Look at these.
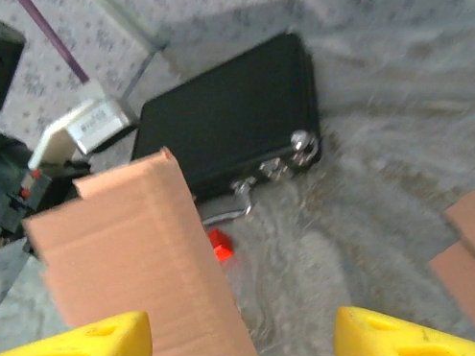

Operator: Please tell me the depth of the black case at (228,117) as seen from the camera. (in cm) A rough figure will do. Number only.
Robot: 50
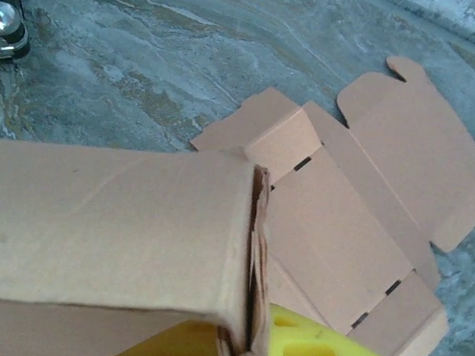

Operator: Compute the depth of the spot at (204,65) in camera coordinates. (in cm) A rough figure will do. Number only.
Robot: 35
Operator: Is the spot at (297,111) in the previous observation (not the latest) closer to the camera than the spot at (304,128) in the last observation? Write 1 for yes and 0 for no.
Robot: 0
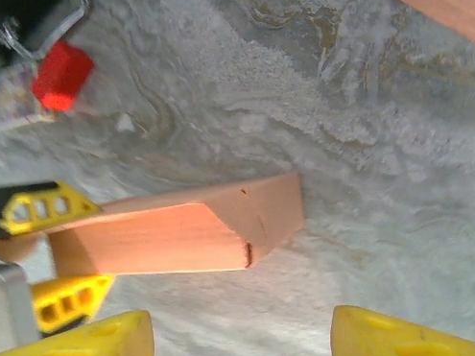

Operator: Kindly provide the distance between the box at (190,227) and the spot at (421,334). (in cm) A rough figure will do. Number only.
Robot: 14
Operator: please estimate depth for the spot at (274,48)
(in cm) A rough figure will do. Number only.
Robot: 29
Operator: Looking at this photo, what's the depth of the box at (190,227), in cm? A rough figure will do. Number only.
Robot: 20
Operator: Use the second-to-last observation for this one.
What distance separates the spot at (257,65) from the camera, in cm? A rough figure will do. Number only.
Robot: 37
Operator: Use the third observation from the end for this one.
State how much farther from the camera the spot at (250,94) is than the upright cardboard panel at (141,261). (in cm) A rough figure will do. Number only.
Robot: 39
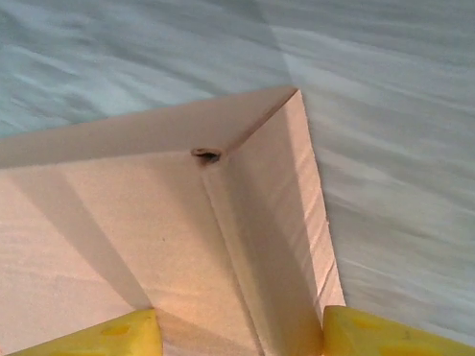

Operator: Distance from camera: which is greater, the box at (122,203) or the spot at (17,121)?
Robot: spot at (17,121)
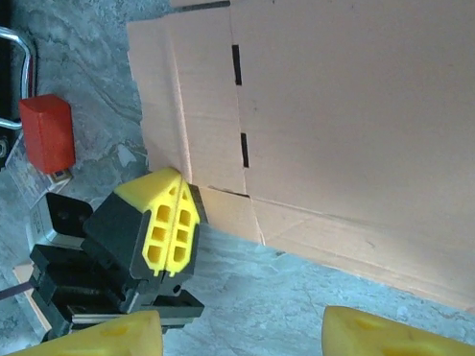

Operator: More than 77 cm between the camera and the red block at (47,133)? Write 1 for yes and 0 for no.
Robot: 0
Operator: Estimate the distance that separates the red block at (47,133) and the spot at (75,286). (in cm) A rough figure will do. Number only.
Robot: 16
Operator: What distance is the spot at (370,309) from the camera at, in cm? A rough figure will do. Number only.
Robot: 21
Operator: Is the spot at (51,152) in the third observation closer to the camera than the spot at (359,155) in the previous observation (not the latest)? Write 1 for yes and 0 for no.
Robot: 0
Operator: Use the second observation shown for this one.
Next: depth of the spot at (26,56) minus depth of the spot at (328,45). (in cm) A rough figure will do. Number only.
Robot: -10
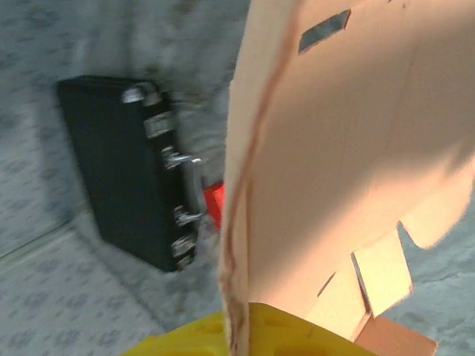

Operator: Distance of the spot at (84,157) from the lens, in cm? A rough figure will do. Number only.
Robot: 60
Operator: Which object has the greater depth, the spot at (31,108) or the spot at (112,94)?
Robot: spot at (31,108)
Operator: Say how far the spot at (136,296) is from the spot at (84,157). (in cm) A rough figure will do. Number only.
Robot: 41
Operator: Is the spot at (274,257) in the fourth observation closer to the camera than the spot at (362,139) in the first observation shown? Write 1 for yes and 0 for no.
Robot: 1
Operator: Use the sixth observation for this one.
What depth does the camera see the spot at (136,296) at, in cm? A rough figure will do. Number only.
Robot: 87
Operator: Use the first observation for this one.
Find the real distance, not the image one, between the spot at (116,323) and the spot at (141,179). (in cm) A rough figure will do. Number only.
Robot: 4
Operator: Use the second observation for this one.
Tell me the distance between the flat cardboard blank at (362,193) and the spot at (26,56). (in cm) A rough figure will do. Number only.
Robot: 32
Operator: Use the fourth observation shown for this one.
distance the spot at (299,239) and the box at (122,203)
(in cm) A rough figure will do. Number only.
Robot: 4
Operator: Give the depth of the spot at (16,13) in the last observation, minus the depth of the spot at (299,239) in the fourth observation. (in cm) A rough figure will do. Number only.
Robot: 45
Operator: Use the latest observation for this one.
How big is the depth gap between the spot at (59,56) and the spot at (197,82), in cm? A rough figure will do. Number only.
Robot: 16
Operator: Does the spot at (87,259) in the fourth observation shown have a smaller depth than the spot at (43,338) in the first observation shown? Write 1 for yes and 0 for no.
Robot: 1
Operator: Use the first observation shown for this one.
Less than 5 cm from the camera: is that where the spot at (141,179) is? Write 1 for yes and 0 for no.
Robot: 0
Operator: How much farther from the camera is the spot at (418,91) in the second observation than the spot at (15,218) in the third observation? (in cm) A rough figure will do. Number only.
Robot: 22
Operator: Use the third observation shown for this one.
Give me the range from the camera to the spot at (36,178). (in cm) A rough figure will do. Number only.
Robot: 42
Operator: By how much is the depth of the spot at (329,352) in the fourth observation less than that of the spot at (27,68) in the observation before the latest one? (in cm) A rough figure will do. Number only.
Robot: 23
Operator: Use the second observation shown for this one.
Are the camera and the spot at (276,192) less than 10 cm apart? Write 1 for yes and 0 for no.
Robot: 0
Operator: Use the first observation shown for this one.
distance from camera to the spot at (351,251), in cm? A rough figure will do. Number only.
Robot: 39
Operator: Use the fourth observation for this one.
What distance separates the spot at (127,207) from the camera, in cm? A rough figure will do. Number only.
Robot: 8
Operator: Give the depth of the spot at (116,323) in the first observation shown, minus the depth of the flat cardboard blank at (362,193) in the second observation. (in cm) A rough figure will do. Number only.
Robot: -28
